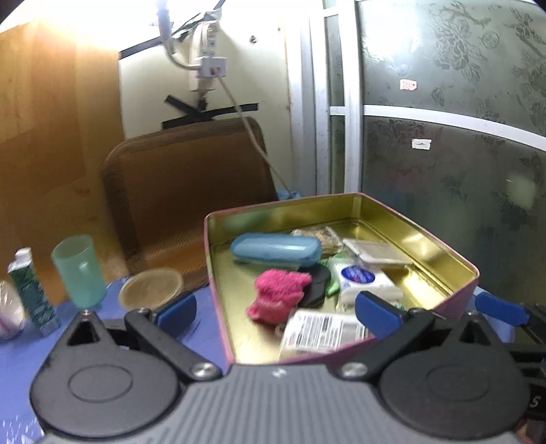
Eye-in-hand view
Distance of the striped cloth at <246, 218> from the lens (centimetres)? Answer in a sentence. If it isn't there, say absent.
absent
Check whether the camera can see a green cup.
Yes.
Find the distance between point <212, 111> and the camera. In centimetres, please. Tell me briefly.
Depth: 46.8 cm.
What is the depth value of the printed label packet at <321, 330> (centimetres)? Answer in a sentence. If it isn't there, say absent.
It's about 24.1 cm away.
is point <439, 264> nearer to camera compared to point <213, 133>
Yes.
